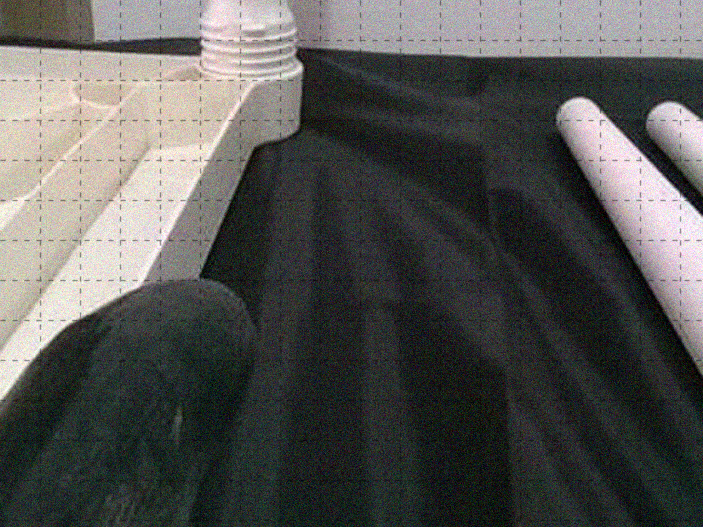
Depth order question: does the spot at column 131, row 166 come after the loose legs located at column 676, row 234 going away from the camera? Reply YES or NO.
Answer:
YES
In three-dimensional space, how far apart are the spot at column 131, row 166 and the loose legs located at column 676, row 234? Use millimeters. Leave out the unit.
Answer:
238
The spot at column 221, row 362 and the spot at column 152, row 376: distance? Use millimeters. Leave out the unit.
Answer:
13
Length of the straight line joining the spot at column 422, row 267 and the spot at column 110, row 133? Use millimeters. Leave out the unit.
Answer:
147
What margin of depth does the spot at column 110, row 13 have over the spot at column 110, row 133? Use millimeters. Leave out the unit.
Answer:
196
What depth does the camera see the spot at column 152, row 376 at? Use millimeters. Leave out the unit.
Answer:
76
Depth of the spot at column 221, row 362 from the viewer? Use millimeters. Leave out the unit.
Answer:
88
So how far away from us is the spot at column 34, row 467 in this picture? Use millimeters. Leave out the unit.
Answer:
65
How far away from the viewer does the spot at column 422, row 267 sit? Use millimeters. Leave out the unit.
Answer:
325
